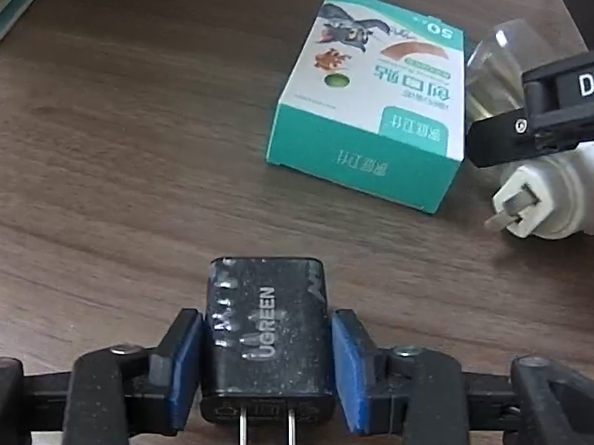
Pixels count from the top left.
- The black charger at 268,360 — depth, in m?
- About 0.137 m.
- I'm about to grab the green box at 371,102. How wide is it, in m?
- Probably around 0.069 m.
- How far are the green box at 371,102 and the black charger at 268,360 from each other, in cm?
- Roughly 11.2 cm in a straight line.
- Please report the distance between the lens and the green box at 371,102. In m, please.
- Roughly 0.212 m.
